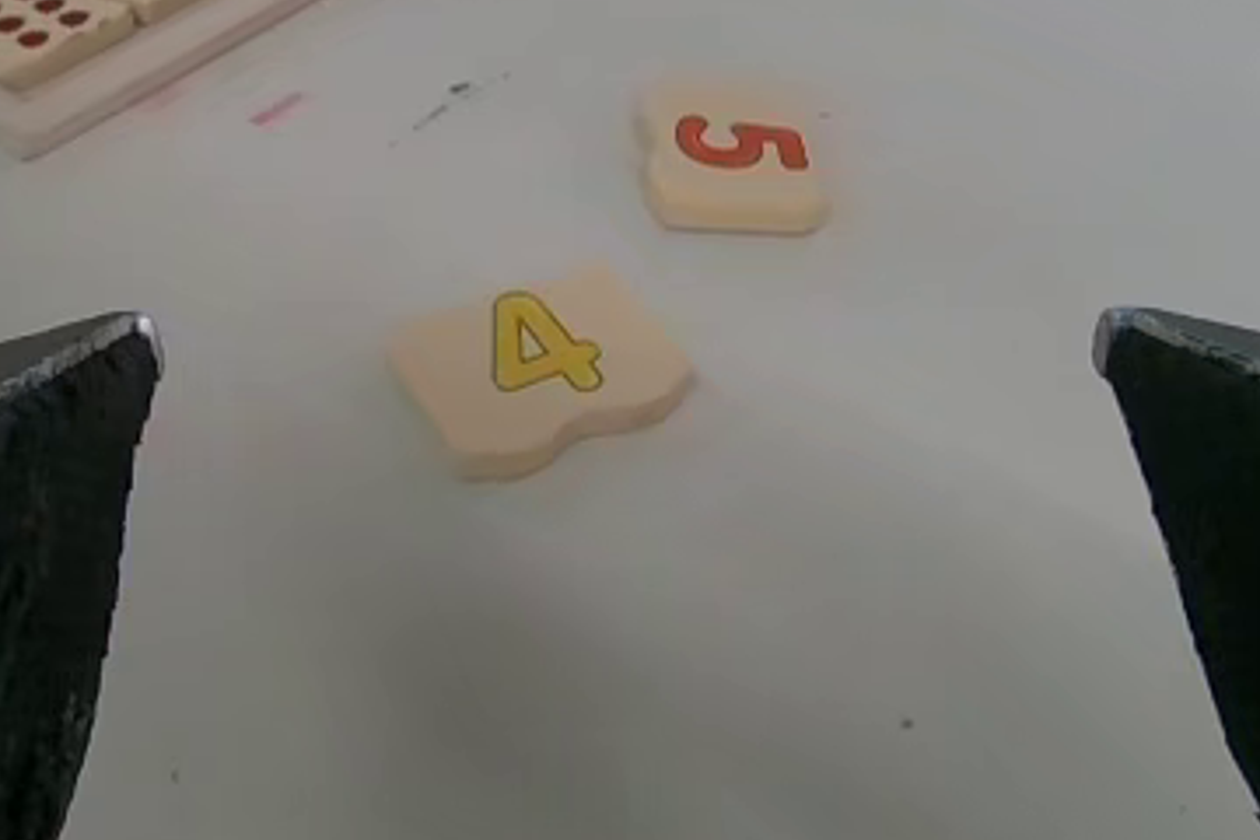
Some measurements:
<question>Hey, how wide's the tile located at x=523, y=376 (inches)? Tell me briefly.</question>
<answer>I'd say 1.4 inches.</answer>
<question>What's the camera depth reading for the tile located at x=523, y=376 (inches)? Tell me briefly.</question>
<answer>I'd estimate 7.2 inches.</answer>
